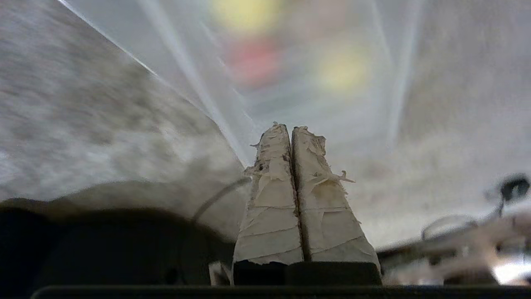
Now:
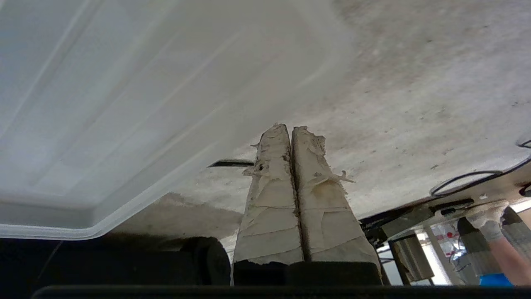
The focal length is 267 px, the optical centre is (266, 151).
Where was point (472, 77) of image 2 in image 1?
[449, 142]
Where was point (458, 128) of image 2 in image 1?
[442, 175]
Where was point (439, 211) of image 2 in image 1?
[427, 258]
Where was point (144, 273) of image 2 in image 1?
[217, 253]
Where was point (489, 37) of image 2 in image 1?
[457, 122]
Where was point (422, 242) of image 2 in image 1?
hidden
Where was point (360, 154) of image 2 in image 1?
[378, 184]
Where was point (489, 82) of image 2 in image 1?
[459, 146]
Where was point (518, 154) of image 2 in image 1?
[486, 206]
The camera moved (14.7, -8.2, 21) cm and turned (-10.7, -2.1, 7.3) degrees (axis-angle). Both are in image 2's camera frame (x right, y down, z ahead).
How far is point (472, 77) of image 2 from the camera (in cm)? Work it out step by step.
Same point in image 1: (449, 142)
Lens distortion: small
With the camera's turn undone = (449, 142) rotated by (10.7, 2.1, -7.3) degrees = (464, 65)
Parallax in y = 65 − 77 = -12 px
Pixels from centre = 65 − 151 = -86 px
Depth = (focal length × move down − pixels from centre × move ahead) / parallax = (267 × (-8.2) − (-86) × 21) / (-12) = (-2189.4 − (-1806)) / (-12) = -383.4 / (-12) = 31.9 cm
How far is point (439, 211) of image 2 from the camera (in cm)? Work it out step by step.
Same point in image 1: (427, 258)
Lens distortion: small
With the camera's turn undone = (427, 258) rotated by (10.7, 2.1, -7.3) degrees = (441, 185)
Parallax in y = 185 − 211 = -26 px
Pixels from centre = 185 − 151 = 34 px
Depth = (focal length × move down − pixels from centre × move ahead) / parallax = (267 × (-8.2) − 34 × 21) / (-26) = (-2189.4 − 714) / (-26) = -2903.4 / (-26) = 111.7 cm
